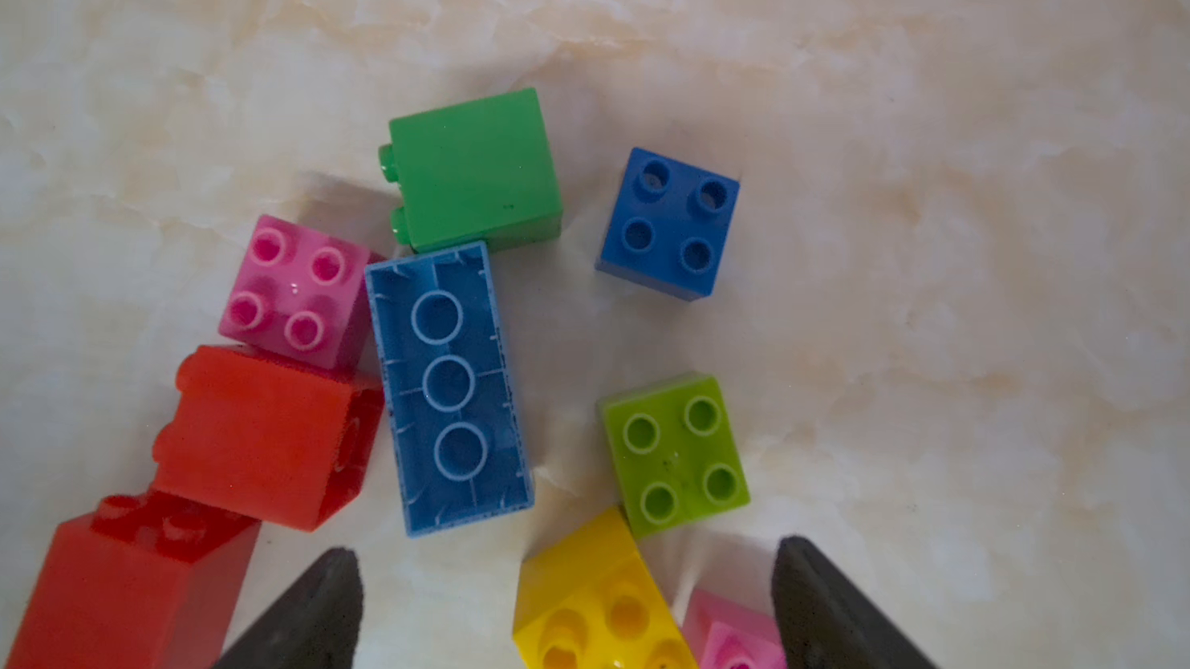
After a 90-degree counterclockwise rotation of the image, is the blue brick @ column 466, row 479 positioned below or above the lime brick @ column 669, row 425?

below

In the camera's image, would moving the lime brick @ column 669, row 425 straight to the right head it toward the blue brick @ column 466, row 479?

no

